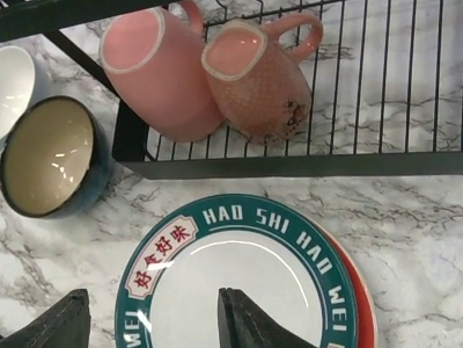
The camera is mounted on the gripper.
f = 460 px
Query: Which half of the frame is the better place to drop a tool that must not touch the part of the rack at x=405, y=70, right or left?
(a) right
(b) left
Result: b
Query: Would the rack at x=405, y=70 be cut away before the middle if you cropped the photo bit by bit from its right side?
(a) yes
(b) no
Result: a
